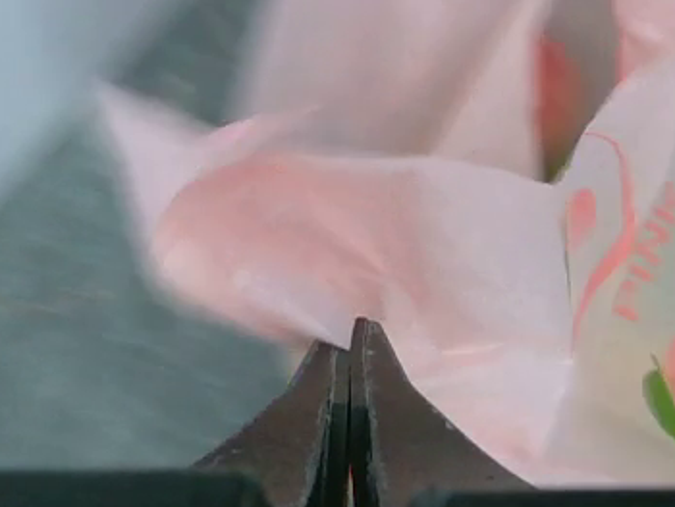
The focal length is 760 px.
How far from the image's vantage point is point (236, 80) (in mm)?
470

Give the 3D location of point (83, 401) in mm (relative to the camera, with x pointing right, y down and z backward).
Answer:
(-139, 82, -420)

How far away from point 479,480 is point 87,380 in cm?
38.4

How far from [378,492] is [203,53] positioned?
44.4 centimetres

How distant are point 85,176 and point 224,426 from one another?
0.176 m

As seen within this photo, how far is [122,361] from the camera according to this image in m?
0.424

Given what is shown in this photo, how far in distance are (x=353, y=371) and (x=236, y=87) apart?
380mm

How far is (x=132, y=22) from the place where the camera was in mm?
478

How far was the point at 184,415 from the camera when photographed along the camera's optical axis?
1.348 feet

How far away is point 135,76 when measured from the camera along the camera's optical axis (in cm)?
48.1

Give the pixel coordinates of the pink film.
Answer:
[504, 166]

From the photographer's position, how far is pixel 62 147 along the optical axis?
471 mm

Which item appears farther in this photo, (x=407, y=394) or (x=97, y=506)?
(x=407, y=394)

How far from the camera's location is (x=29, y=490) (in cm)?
3.4

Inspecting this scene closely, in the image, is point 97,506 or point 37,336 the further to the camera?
point 37,336

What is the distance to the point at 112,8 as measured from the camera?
1.502 ft

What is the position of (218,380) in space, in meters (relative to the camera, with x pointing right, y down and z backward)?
(-0.064, 0.069, -0.414)
